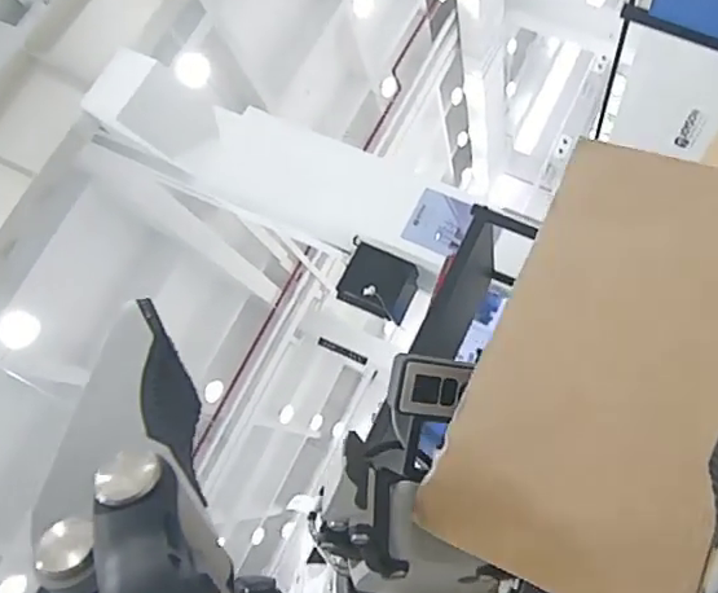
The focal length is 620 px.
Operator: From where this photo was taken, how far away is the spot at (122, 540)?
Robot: 8.1 centimeters
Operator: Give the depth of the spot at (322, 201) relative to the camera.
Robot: 399.9 centimeters
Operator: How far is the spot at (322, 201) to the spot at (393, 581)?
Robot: 375.4 centimeters
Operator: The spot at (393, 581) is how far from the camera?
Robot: 31.9 centimeters
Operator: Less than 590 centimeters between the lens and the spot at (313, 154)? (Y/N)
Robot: Y
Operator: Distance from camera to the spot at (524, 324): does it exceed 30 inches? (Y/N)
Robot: N
